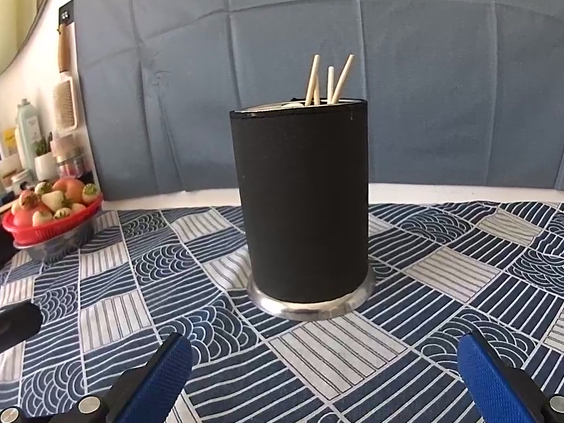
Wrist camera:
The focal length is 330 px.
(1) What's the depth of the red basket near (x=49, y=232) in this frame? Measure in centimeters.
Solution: 32.8 centimeters
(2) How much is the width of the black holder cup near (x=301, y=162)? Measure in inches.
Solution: 3.7 inches
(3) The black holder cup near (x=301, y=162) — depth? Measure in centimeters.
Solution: 21.0 centimeters
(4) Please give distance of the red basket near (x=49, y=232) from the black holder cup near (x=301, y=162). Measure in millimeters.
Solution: 370 millimeters
